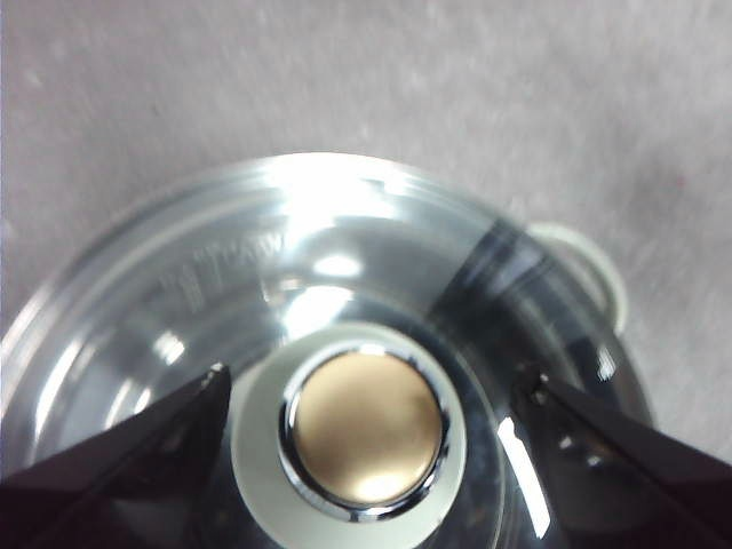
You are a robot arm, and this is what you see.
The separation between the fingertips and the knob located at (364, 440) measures 16 mm.
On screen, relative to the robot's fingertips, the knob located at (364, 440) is lower.
